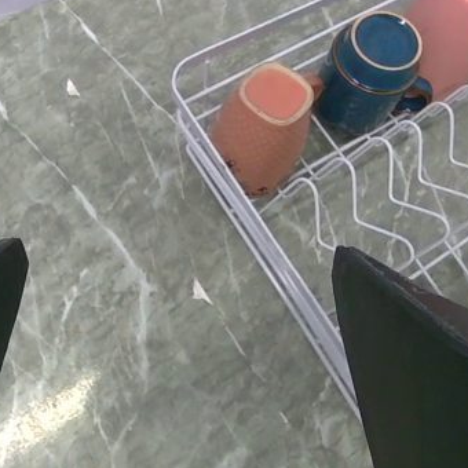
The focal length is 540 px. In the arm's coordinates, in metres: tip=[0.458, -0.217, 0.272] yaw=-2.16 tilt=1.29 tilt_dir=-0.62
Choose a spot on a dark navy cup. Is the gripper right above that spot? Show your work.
Dark navy cup: at (370, 77)
Where the gripper would land: (155, 356)
Error right in the image ≈ 0.136 m
Error up in the image ≈ 0.174 m
Image right, in the arm's axes = (cos(yaw), sin(yaw)) = (cos(-2.16), sin(-2.16)) = (-0.556, -0.831)
Image up, in the arm's axes = (-sin(yaw), cos(yaw)) = (0.831, -0.556)
Move = error right × image right + error up × image up = 0.136 × (-0.556, -0.831) + 0.174 × (0.831, -0.556) = (0.069, -0.210) m
Target = tip + move = (0.458, -0.217) + (0.069, -0.210) = (0.527, -0.427) m
Length of the move = √(0.069² + (-0.210)²) = 0.221 m
Lined up (within 0.02 m)? 0.221 ≥ 0.02, so no
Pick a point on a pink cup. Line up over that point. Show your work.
Pink cup: at (465, 10)
Where the gripper would land: (155, 356)
Error right in the image ≈ 0.196 m
Error up in the image ≈ 0.213 m
Image right, in the arm's axes = (cos(yaw), sin(yaw)) = (cos(-2.16), sin(-2.16)) = (-0.556, -0.831)
Image up, in the arm's axes = (-sin(yaw), cos(yaw)) = (0.831, -0.556)
Move = error right × image right + error up × image up = 0.196 × (-0.556, -0.831) + 0.213 × (0.831, -0.556) = (0.068, -0.281) m
Target = tip + move = (0.458, -0.217) + (0.068, -0.281) = (0.526, -0.498) m
Length of the move = √(0.068² + (-0.281)²) = 0.289 m
Lined up already (within 0.02 m)? 0.289 ≥ 0.02, so no
